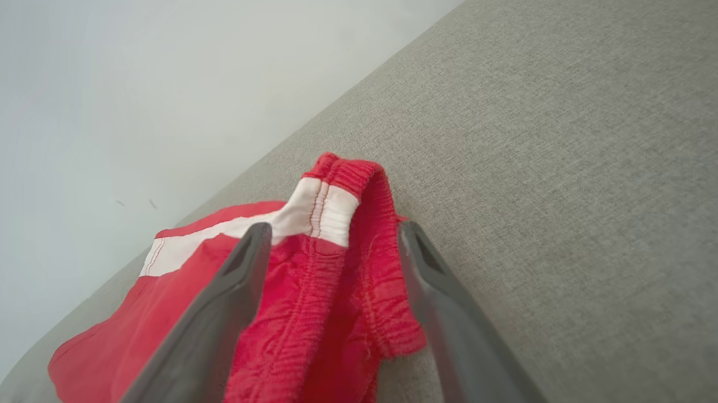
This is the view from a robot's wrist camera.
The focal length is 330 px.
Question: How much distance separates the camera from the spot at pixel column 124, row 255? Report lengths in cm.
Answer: Around 52.9 centimetres.

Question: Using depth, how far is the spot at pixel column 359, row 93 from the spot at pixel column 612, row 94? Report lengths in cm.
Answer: About 20.6 centimetres.

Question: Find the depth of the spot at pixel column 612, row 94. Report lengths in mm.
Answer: I'd estimate 154 millimetres.

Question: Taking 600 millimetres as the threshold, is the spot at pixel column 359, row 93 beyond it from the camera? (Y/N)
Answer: N.

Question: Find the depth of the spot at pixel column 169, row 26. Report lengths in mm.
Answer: Its depth is about 369 millimetres.

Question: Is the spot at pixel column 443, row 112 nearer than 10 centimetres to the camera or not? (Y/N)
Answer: N.

